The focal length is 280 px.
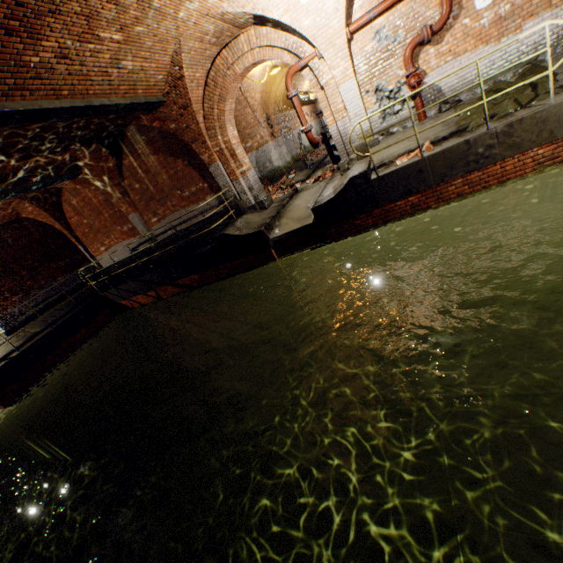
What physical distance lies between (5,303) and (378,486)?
49.6 ft

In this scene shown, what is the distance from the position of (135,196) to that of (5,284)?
6560mm

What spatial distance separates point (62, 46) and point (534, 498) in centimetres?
1129

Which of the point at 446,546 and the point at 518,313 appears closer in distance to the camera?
the point at 446,546

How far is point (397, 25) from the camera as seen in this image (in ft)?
22.7

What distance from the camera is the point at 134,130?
412 inches

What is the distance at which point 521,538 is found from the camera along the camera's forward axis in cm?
463

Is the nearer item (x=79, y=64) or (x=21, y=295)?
(x=79, y=64)

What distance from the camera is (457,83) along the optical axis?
23.5 feet

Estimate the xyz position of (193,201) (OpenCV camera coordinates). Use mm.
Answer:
(-3539, -3219, 11383)

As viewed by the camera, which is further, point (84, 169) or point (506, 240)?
point (84, 169)

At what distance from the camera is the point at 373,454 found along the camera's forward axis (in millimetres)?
6832

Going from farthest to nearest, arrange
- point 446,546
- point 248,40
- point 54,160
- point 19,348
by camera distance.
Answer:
point 19,348 → point 54,160 → point 248,40 → point 446,546

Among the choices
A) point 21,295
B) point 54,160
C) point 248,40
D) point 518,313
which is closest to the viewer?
point 518,313

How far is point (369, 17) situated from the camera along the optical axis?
6855 mm

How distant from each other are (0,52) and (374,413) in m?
10.1

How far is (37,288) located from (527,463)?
17674 millimetres

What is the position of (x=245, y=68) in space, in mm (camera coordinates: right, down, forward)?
(-1062, -6359, 8391)

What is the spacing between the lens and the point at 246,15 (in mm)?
6754

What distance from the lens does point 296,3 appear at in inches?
258

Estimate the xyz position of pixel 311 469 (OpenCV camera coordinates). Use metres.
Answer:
(0.78, 4.83, 7.24)

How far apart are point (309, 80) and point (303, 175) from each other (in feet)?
20.6

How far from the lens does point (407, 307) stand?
8570 millimetres
